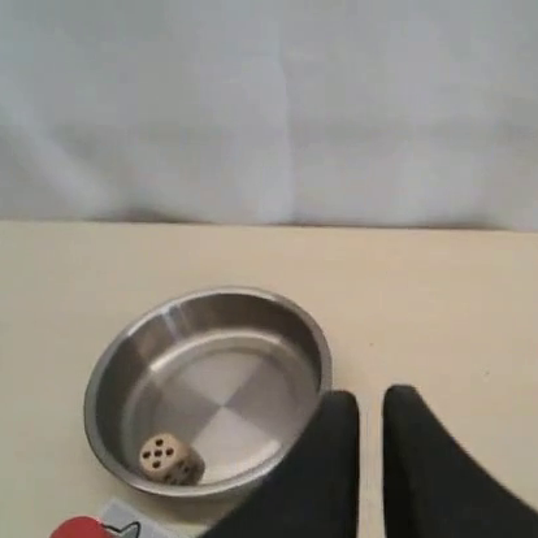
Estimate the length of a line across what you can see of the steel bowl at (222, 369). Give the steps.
Actual size ≈ 17.4 cm
Edges: (137, 489), (268, 293)
Size in pixels = √((268 − 137)² + (489 − 293)²) = 236 px
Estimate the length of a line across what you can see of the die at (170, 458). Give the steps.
Actual size ≈ 4.2 cm
Edges: (139, 458), (200, 458)
Size in pixels = 200 − 139 = 61 px
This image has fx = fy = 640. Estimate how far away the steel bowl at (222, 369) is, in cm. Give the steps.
Depth = focal length × actual size / size in pixels = 640 × 17.4 / 236 = 47.2 cm
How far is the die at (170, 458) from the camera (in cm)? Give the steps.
Depth = focal length × actual size / size in pixels = 640 × 4.2 / 61 = 44.1 cm
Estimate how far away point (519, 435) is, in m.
0.47
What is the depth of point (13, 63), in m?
0.53
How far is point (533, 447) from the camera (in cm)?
45.8
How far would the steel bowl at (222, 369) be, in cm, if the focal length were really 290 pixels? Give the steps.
Depth = focal length × actual size / size in pixels = 290 × 17.4 / 236 = 21.4 cm
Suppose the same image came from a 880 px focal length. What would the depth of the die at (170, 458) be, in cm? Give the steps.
Depth = focal length × actual size / size in pixels = 880 × 4.2 / 61 = 60.6 cm
